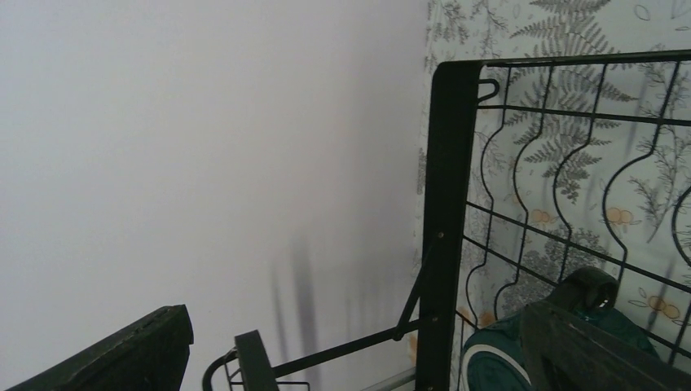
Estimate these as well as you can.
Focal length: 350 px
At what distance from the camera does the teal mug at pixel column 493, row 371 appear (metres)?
Judging by eye, the teal mug at pixel column 493, row 371 is 0.216m from the camera.
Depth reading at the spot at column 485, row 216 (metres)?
Measured from the camera, the spot at column 485, row 216 is 0.340m away.
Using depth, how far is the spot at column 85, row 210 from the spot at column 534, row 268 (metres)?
The spot at column 534, row 268 lies at a distance from the spot at column 85, row 210 of about 0.387m.
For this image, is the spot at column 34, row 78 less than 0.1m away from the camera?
No.
